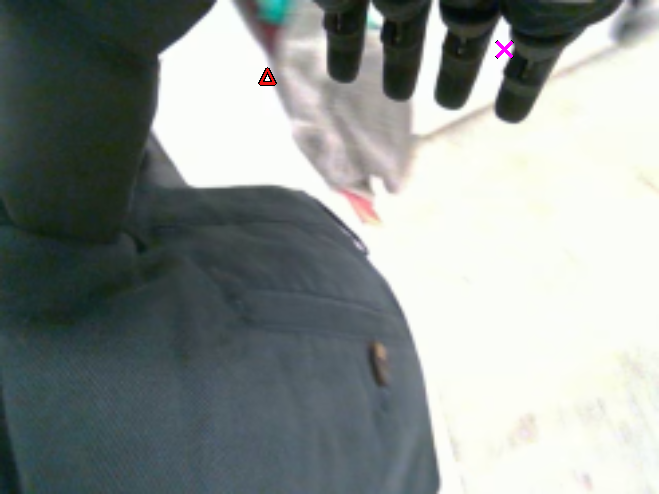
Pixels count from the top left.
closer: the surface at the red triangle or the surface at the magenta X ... The surface at the red triangle
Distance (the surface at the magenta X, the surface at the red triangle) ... 52 centimeters
